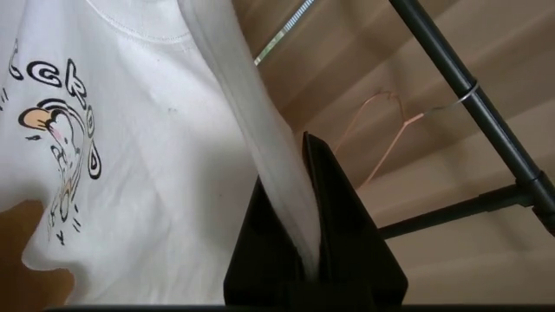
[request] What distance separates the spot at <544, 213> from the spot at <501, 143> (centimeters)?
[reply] 8.7 cm
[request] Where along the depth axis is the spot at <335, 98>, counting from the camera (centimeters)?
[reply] 60.8 cm
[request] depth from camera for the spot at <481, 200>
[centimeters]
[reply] 33.1 cm
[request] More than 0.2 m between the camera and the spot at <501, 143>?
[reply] Yes
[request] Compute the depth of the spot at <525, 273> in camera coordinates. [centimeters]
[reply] 52.6 cm
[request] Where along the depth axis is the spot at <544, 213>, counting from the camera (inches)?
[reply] 11.3 in
